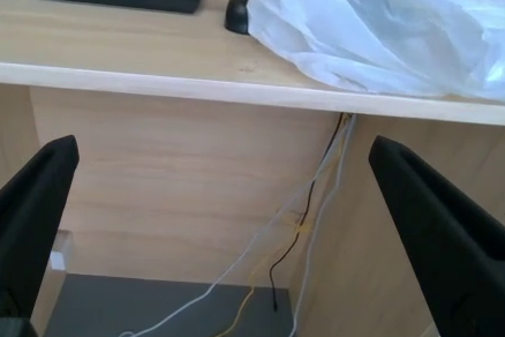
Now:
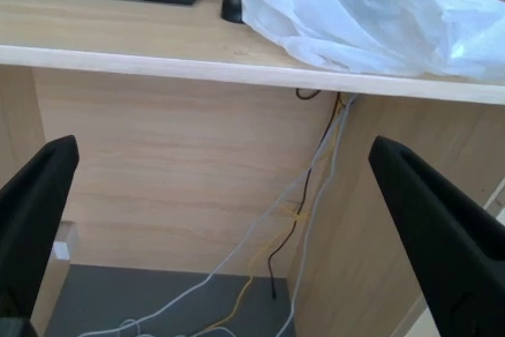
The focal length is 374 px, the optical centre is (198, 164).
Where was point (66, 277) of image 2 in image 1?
[62, 287]
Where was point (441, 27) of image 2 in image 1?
[480, 47]
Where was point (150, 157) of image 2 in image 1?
[149, 166]
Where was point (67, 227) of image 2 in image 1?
[63, 237]
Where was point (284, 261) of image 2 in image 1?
[286, 271]
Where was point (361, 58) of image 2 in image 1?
[381, 77]
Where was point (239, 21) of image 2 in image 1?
[244, 32]
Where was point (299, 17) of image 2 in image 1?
[311, 31]
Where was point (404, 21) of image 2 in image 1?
[433, 39]
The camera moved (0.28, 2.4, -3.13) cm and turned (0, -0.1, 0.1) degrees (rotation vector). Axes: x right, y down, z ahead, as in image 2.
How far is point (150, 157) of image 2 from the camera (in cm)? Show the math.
Same point in image 1: (149, 166)
Lens distortion: small
Corrected for the turn = (149, 166) rotated by (0, 0.1, -0.1) degrees = (150, 166)
Parallax in y = 166 - 157 = 9 px, too small to triangulate
Estimated depth ≈ 96.6 cm
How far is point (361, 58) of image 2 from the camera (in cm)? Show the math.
Same point in image 1: (381, 77)
Lens distortion: small
Corrected for the turn = (381, 77) rotated by (0, 0.1, -0.1) degrees = (382, 77)
Parallax in x = 382 - 361 = 21 px
Pixels from centre = 382 - 198 = 184 px
Depth = (focal length × move right - pixels from centre × move ahead) / parallax = (374 × 0.28 - 184 × (-3.13)) / 21 = (104.72 - (-575.92)) / 21 = 680.64 / 21 = 32.4 cm
